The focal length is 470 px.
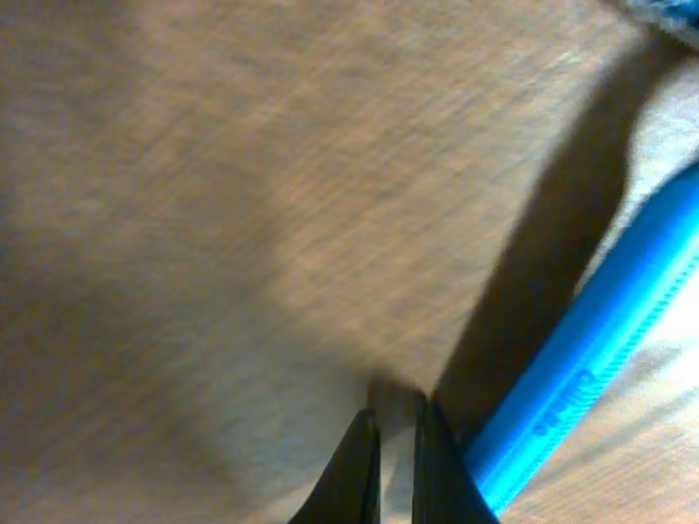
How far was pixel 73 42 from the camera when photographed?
8.4cm

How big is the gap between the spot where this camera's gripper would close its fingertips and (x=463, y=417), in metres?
0.018

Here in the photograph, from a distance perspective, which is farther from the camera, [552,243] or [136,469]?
[136,469]

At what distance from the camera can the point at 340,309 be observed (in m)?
0.093

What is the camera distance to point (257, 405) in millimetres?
101

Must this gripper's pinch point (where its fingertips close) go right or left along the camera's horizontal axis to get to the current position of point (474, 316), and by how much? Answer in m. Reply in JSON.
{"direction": "right", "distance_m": 0.018}

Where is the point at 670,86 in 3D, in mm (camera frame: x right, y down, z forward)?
(54, -30, 76)

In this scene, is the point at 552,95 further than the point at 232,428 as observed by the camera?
No

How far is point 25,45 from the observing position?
0.085 m

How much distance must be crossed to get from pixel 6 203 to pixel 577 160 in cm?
10.6

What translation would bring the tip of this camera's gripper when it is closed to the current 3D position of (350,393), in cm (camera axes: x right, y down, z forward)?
(-0.6, -0.7, 0.3)

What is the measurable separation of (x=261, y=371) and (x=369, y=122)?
0.054m

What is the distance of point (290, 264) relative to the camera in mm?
91

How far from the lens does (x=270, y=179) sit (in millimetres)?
87

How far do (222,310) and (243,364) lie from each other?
0.040 ft

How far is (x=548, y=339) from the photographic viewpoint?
0.266 feet

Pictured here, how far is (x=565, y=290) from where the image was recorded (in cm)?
8.7

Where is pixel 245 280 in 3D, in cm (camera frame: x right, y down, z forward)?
(-2.0, 0.4, 9.3)

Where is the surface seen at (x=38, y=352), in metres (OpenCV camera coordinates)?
(-0.065, 0.019, 0.102)

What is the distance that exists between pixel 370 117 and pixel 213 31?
3.0 cm

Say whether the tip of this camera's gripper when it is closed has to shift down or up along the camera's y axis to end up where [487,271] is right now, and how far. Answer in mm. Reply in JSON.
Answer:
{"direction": "up", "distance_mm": 33}

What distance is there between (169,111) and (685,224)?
87 mm

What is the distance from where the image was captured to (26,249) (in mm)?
96

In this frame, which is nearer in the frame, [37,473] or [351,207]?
[351,207]

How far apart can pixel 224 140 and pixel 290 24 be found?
0.075 feet
